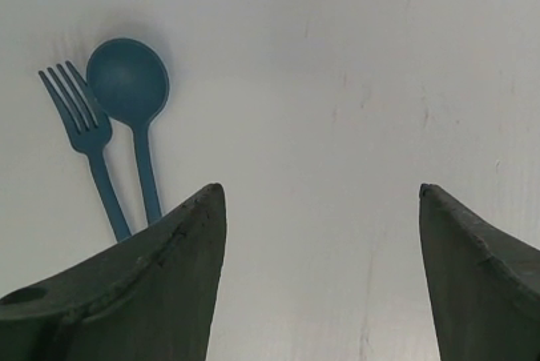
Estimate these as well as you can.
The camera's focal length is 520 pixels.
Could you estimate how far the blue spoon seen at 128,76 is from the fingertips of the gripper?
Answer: That's about 0.159 m.
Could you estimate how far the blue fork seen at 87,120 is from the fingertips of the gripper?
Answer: That's about 0.179 m.
